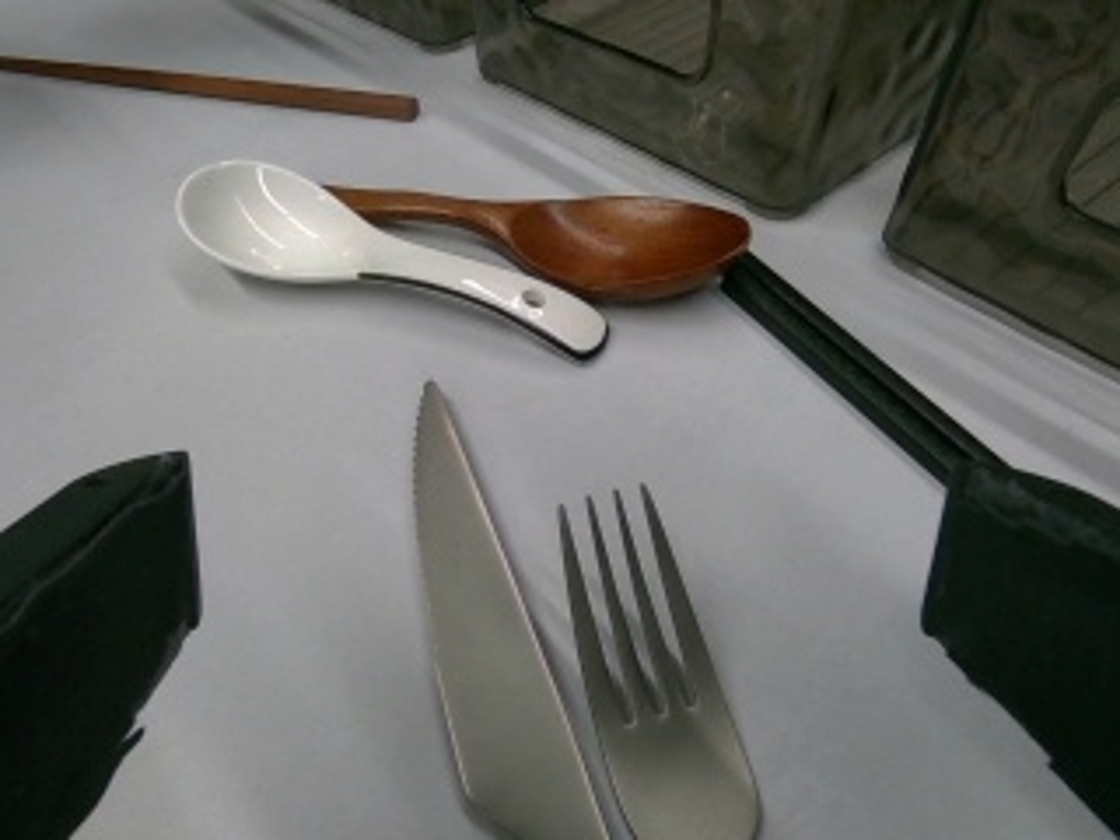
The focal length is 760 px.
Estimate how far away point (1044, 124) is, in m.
0.159
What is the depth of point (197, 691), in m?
0.147
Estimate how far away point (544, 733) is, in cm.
13.3
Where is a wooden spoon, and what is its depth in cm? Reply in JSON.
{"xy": [628, 250], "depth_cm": 20.1}
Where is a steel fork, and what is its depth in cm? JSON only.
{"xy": [666, 726], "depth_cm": 13.3}
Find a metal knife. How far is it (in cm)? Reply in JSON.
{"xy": [526, 785], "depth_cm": 12.8}
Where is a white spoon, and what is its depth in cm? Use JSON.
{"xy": [264, 218], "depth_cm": 23.0}
